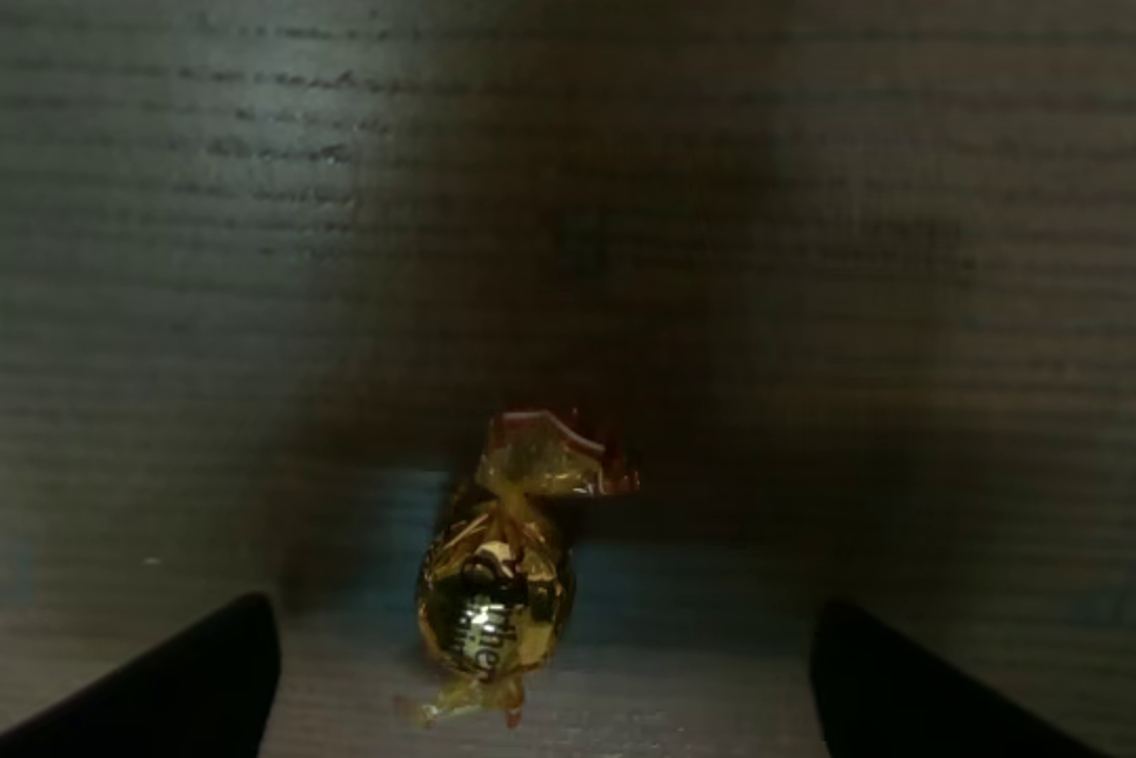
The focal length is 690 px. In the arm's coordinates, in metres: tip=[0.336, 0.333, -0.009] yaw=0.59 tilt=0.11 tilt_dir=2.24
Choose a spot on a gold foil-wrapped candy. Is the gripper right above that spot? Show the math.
Gold foil-wrapped candy: pixel (495, 573)
Spot straight below the gripper: (553, 597)
Gap right in the picture ≈ -0.007 m
Gap up in the picture ≈ 0.012 m
Picture right, in the arm's axes = (cos(yaw), sin(yaw)) = (cos(0.59), sin(0.59)) = (0.831, 0.556)
Picture up, in the arm's axes = (-sin(yaw), cos(yaw)) = (-0.556, 0.831)
Move = gap right × picture right + gap up × picture up = -0.007 × (0.831, 0.556) + 0.012 × (-0.556, 0.831) = (-0.012, 0.006) m
Target = tip + move = (0.336, 0.333) + (-0.012, 0.006) = (0.324, 0.339) m
Length of the move = √((-0.012)² + 0.006²) = 0.013 m
Lined up (within 0.02 m)? 0.013 < 0.02, so yes
